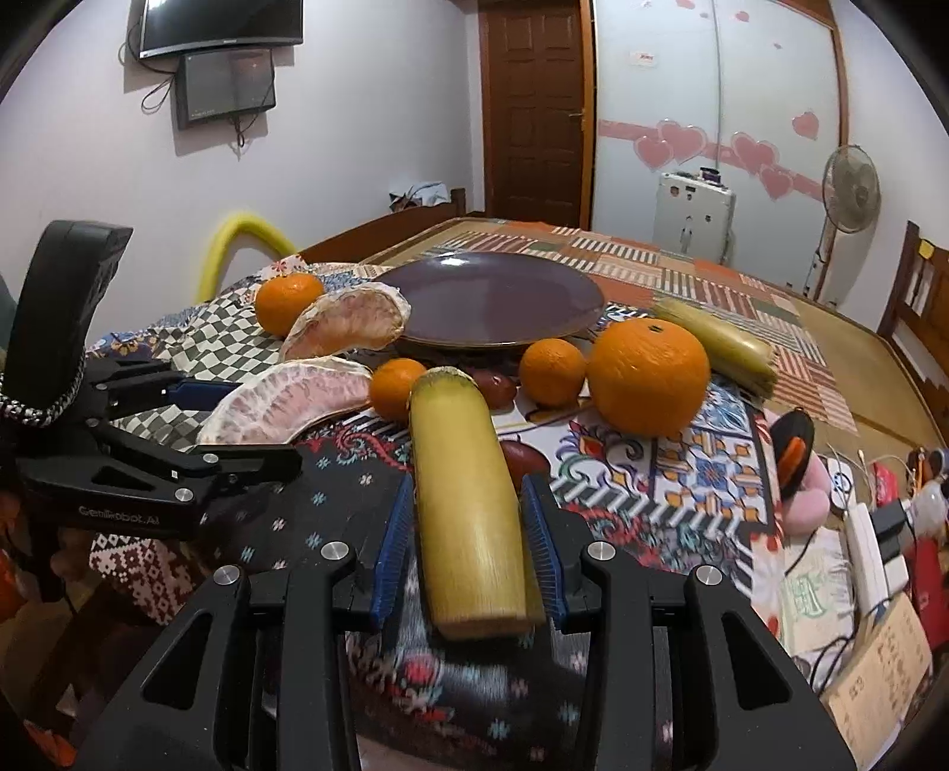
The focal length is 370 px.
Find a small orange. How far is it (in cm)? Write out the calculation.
Pixel: (551, 370)
Opposite edges: (552, 338), (552, 407)
Size in the image = 407 - 338 = 69 px
Actual size ≈ 3.6 cm
Depth = focal length * actual size / size in the image = 370 * 3.6 / 69 = 19.3 cm
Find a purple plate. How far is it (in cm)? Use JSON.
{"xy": [466, 298], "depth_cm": 29.8}
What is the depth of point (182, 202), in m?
0.85
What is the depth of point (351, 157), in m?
1.49
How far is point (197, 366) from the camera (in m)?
0.24
